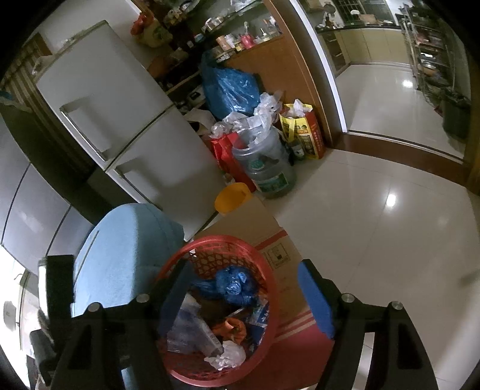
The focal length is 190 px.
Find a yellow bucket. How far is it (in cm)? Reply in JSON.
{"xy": [232, 197], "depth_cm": 96.2}
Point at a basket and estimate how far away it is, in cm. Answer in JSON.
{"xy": [271, 288], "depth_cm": 20.8}
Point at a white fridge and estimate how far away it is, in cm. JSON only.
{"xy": [126, 125], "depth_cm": 70.6}
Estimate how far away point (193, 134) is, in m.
0.962
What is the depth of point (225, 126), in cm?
100.2
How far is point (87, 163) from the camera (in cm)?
107.1
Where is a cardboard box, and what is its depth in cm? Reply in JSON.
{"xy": [264, 230], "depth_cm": 42.7}
